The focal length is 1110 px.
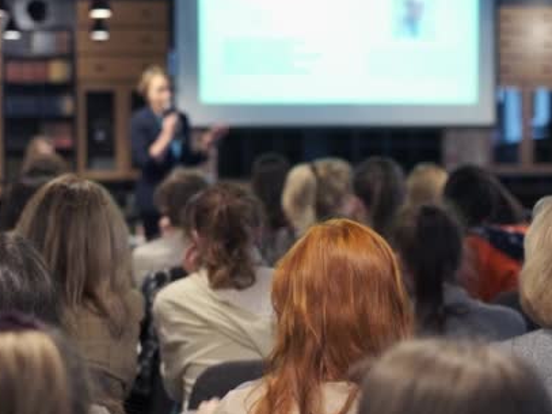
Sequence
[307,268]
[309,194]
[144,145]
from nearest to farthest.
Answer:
1. [307,268]
2. [309,194]
3. [144,145]

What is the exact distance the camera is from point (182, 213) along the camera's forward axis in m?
4.09

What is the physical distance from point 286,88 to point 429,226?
150 inches

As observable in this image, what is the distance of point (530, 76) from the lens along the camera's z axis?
11.8 m

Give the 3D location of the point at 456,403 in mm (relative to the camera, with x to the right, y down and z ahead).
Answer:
(150, 163, 925)

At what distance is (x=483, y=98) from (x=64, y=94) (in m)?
5.28

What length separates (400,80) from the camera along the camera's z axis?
7.01 metres

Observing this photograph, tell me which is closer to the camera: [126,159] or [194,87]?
[194,87]

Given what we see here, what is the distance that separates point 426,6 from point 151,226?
7.30 feet

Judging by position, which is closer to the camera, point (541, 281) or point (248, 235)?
point (541, 281)

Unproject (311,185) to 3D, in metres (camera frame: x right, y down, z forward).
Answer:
(0.17, -0.10, 5.21)

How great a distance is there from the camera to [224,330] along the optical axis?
307cm

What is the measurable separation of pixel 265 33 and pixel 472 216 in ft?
9.42

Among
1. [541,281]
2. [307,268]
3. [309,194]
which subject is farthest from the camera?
[309,194]

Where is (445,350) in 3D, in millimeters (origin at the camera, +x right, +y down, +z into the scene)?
(148, 126, 976)

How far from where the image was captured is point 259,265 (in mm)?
3173

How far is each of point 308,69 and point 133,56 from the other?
443 cm

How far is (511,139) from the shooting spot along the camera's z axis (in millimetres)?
11825

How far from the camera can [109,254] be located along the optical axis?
9.16 ft

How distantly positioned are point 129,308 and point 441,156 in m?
8.98

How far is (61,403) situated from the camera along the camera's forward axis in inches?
40.1

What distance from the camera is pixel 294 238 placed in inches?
191

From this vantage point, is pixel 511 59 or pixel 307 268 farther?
pixel 511 59
